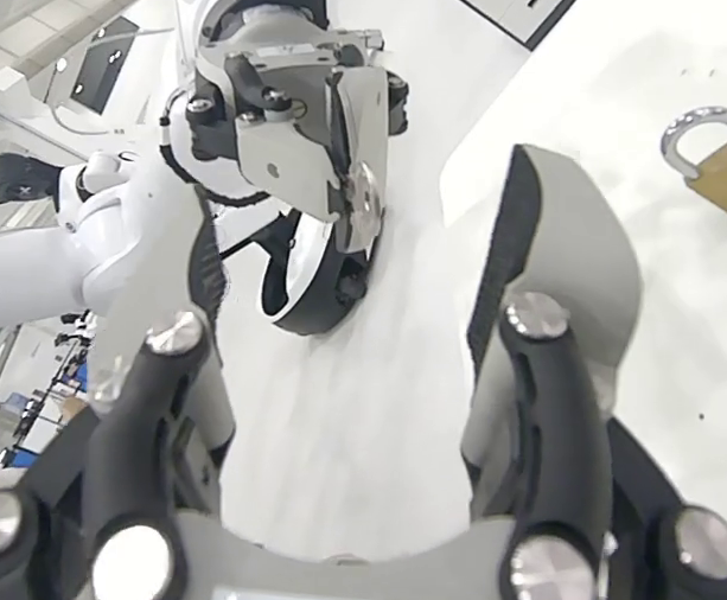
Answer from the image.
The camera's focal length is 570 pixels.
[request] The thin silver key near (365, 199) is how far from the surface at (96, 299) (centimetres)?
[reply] 41.6 centimetres
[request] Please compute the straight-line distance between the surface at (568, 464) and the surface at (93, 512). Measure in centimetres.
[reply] 5.5 centimetres
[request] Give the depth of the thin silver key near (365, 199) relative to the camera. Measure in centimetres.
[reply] 17.4 centimetres
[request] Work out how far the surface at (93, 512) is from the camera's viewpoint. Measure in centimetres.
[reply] 6.8 centimetres
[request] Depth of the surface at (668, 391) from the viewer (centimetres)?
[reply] 28.2 centimetres
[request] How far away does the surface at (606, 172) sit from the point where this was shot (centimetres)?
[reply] 37.7 centimetres
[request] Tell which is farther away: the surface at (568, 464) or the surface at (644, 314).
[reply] the surface at (644, 314)
